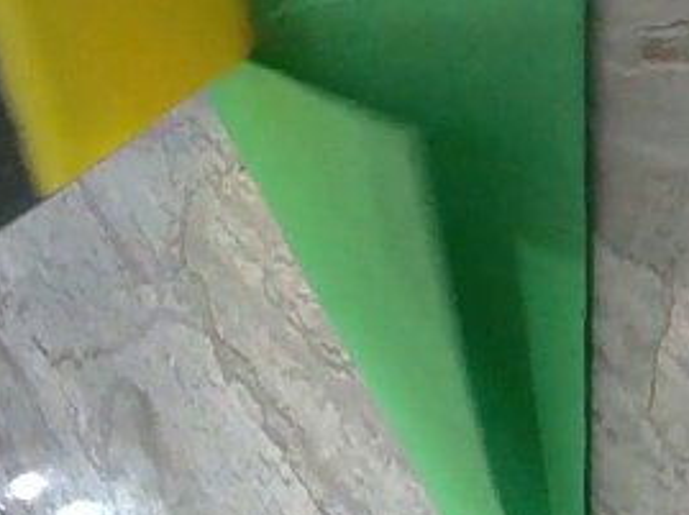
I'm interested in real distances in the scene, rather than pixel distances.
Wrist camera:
The spot at [510, 121] from the spot at [124, 503], distance? -> About 170mm.
Work out how far the spot at [510, 121] is from the camera's viewpoint. -> Depth: 129mm.
What's the 3D distance the spot at [528, 147] to the spot at [14, 101]? -> Looks like 65mm.
Not the pixel distance, the real one: how far is the spot at [557, 383] from the spot at [180, 19]? -> About 72mm, straight-line.
Is the spot at [124, 503] farther from the camera than the spot at [180, 19], or is it the other way around? -> The spot at [124, 503] is the farther one.
